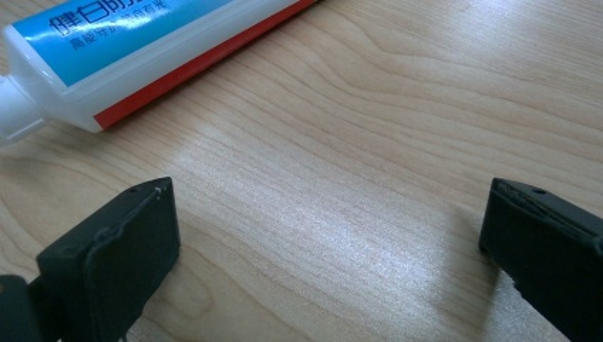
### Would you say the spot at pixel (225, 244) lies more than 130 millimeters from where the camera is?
No.

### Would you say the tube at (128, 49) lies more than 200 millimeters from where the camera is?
No.

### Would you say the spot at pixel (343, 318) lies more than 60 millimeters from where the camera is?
Yes.

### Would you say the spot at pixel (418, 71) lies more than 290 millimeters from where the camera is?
No.

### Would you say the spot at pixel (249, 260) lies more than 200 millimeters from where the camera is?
No.

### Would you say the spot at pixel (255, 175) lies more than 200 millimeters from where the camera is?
No.

